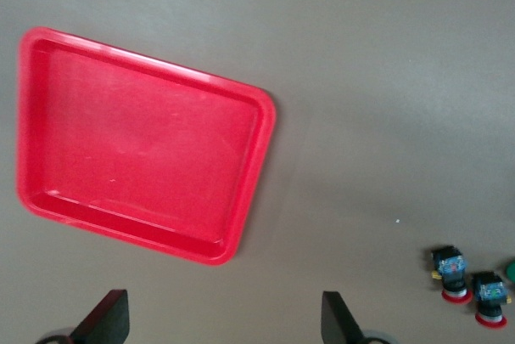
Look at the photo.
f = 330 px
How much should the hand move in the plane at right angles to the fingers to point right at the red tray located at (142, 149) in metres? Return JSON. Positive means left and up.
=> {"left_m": 0.137, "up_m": 0.088}
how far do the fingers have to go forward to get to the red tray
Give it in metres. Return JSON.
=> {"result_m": 0.312}
